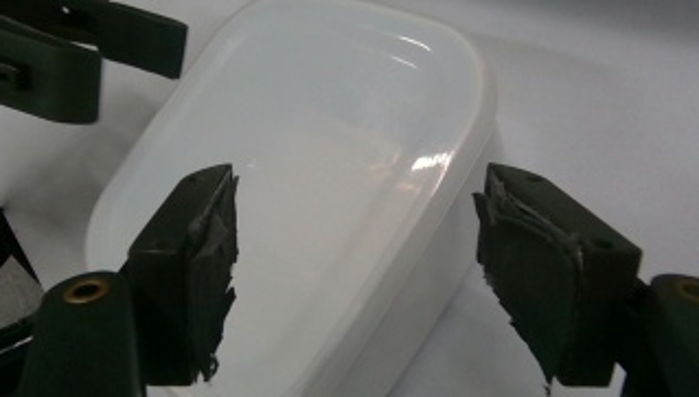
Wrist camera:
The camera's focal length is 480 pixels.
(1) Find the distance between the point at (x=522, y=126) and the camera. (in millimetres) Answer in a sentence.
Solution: The camera is separated from the point at (x=522, y=126) by 180 millimetres.
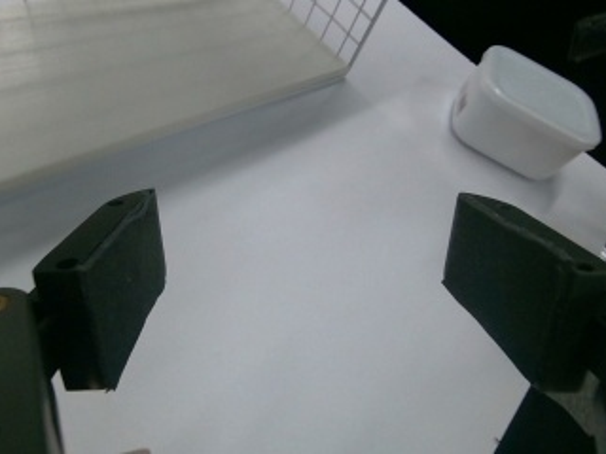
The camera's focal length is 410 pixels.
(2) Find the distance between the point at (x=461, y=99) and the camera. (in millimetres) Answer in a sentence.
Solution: The camera is separated from the point at (x=461, y=99) by 445 millimetres.
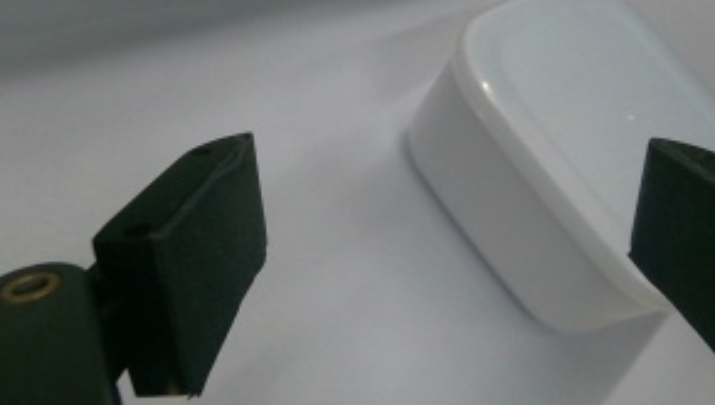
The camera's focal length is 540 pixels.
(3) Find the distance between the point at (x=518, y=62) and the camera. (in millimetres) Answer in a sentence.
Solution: The camera is separated from the point at (x=518, y=62) by 179 millimetres.
